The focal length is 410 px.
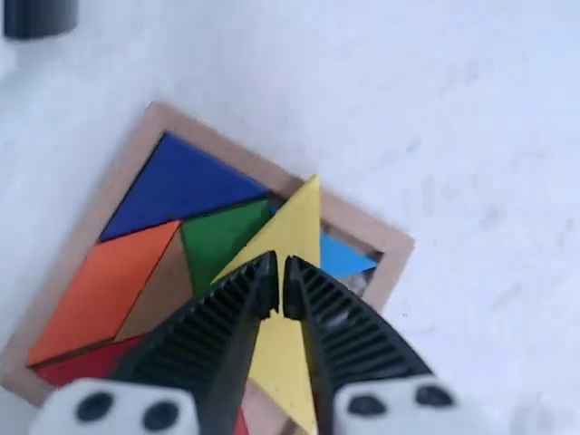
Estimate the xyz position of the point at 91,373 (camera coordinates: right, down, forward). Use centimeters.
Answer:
(-7.6, 6.4, 16.2)

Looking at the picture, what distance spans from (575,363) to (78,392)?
0.630 ft

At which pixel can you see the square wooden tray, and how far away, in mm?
(236, 159), 181 mm

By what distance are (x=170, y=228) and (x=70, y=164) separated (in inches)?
2.19

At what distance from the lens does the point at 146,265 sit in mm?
169

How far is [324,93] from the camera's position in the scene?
198 millimetres

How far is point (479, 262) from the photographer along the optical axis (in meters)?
0.185

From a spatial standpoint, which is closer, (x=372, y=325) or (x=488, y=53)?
(x=372, y=325)

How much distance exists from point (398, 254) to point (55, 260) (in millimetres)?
147

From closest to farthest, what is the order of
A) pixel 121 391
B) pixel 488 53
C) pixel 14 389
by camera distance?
pixel 121 391 → pixel 14 389 → pixel 488 53

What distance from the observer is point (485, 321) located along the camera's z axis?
0.179 metres

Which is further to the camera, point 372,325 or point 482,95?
point 482,95

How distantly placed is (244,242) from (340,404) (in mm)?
104

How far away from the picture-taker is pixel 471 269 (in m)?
0.184

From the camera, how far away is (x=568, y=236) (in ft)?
0.627

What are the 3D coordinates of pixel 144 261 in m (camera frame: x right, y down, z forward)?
(-0.058, 0.021, 0.170)

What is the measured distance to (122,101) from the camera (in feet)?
0.620

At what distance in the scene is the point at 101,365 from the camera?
0.162 meters

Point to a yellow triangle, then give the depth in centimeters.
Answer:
(290, 227), 16.8 centimeters
